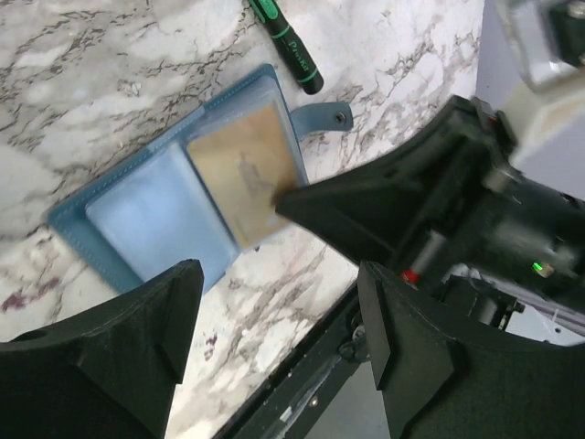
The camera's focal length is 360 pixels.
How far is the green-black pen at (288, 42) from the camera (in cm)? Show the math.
Real size ≈ 1.5 cm
Opposite edges: (278, 49), (298, 36)
Apparent size = √((298 − 278)² + (49 − 36)²) = 24 px
Depth = focal length × real size / apparent size = 360 × 1.5 / 24 = 22.5 cm
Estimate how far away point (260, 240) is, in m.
0.25
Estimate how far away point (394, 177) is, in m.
0.19
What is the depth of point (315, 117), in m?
0.26
